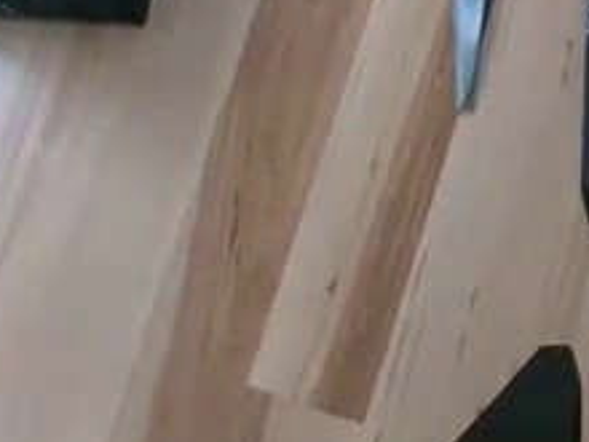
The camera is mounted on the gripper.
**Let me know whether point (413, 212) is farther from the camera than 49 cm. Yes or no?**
No.

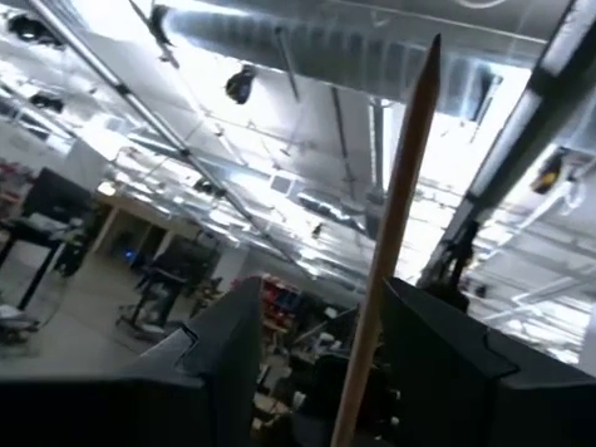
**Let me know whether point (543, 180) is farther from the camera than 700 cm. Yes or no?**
No.

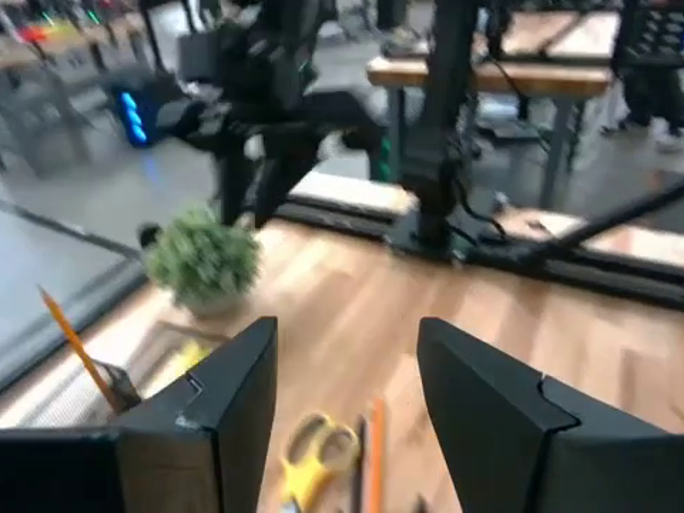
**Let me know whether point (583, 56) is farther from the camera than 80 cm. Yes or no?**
Yes.

